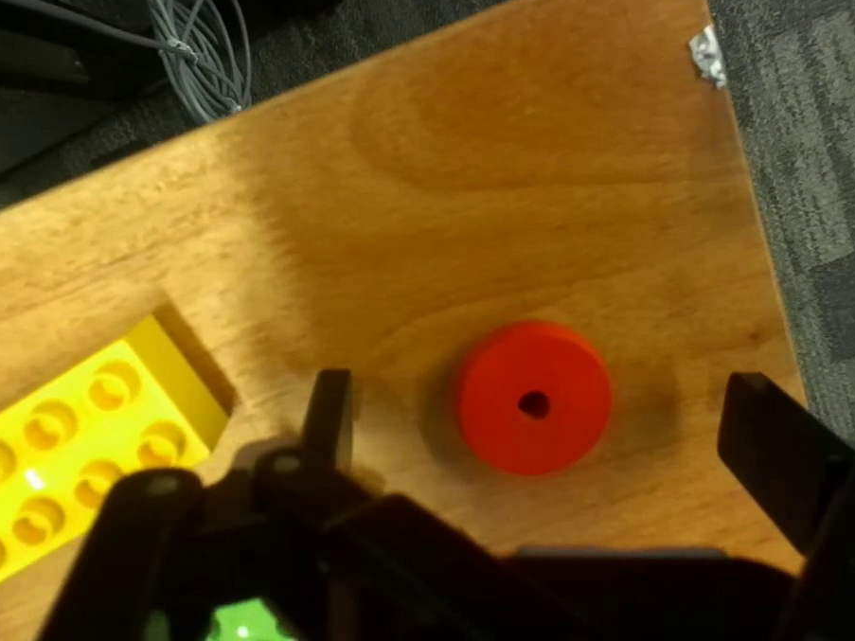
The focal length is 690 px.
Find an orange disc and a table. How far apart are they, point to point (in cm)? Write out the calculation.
Orange disc: pixel (537, 365), depth ≈ 15.5 cm
Table: pixel (407, 139), depth ≈ 15.0 cm
Difference across the image ≈ 5.7 cm
Depth difference = 15.5 − 15.0 = 0.5 cm
Straight-line distance = √(difference across the image² + depth difference²) = √(5.7² + 0.5²) = 5.7 cm
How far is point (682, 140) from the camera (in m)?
0.152
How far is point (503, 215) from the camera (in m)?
0.155
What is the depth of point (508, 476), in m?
0.173
